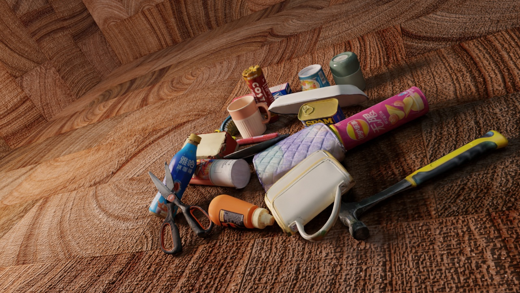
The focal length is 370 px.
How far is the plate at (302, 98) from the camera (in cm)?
98.9
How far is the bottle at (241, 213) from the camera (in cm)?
77.1
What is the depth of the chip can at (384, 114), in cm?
84.0
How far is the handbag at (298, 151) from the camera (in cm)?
83.9
